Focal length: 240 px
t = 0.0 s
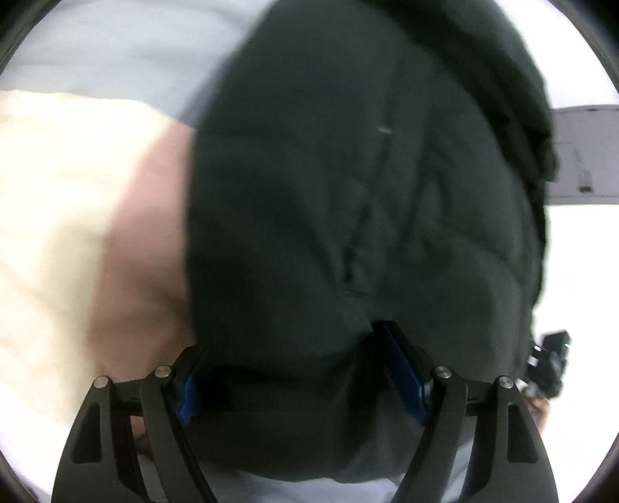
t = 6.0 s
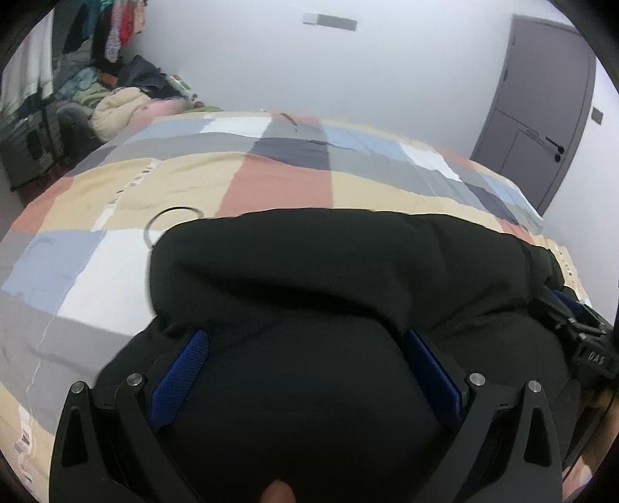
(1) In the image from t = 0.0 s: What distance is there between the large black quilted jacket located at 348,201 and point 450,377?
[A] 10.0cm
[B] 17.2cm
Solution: [A]
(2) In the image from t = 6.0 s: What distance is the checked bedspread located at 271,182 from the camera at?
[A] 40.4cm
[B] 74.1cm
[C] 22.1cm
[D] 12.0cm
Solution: [A]
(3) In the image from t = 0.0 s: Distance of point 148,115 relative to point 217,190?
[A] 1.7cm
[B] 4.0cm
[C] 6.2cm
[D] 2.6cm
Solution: [C]
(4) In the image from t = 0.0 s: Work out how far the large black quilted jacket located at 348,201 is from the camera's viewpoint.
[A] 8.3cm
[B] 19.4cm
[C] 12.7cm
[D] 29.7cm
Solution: [C]
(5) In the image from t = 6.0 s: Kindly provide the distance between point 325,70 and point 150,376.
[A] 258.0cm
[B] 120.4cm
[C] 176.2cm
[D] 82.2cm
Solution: [C]
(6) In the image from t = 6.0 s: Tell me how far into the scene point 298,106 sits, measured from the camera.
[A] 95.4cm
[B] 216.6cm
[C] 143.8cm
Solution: [C]
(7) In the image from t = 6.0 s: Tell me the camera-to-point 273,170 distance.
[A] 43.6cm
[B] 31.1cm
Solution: [A]
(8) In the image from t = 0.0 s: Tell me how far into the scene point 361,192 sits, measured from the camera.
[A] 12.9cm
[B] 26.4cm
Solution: [A]
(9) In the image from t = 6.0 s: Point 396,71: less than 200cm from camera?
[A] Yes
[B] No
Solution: [A]
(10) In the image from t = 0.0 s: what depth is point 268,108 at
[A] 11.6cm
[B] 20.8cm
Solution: [A]
